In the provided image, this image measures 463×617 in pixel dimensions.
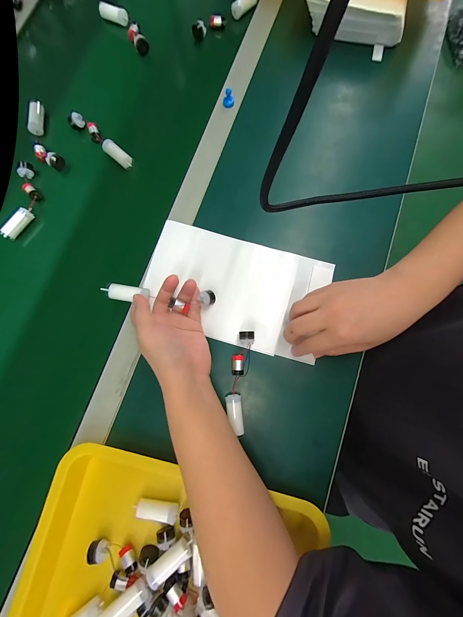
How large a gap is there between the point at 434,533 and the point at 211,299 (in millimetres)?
310

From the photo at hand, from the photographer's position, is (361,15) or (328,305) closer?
(328,305)

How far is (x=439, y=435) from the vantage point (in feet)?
0.76

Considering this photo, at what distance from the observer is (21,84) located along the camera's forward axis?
61.0 centimetres

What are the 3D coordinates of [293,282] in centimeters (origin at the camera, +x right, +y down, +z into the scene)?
(9.1, -3.8, 37.6)

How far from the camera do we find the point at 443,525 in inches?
8.08

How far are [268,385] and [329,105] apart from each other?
47.1 cm

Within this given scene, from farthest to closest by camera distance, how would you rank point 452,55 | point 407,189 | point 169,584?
point 452,55
point 169,584
point 407,189

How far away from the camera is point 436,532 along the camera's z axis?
0.676 ft

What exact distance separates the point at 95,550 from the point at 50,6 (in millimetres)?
968

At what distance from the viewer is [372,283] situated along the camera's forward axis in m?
0.30

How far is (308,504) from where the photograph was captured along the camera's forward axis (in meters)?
0.30

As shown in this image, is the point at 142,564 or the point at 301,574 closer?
the point at 301,574

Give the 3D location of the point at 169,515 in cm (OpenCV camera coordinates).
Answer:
(-7.5, 24.8, 30.9)

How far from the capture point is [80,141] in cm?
44.4

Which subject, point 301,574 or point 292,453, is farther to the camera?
point 292,453

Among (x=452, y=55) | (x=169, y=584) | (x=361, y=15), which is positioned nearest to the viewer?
(x=169, y=584)

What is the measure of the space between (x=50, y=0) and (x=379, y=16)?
0.64 m

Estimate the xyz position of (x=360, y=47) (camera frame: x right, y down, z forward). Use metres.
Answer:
(0.233, -0.470, 0.462)

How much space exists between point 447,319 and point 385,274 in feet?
0.28

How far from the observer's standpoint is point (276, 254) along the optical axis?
380 mm

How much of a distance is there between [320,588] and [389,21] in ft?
2.42

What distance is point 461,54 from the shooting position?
1.38 meters
